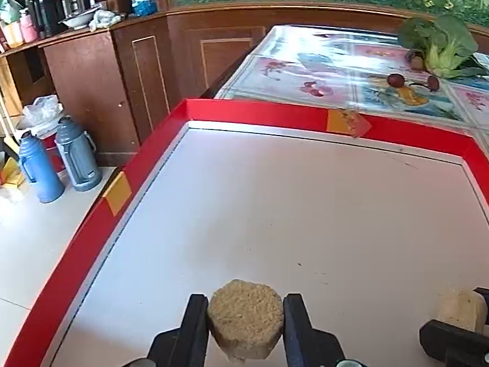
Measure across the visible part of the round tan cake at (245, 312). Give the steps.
Real span ≈ 2.7 cm
Endpoints: (245, 281), (245, 359)
Apparent span = 359 - 281 = 78 px
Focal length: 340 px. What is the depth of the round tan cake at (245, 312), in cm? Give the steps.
Distance = focal length · real span / apparent span = 340 · 2.7 / 78 = 11.8 cm
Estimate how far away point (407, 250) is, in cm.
18.7
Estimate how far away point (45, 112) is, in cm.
150.1
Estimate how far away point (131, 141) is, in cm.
153.9
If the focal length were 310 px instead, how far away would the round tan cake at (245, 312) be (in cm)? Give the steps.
Distance = focal length · real span / apparent span = 310 · 2.7 / 78 = 10.7 cm
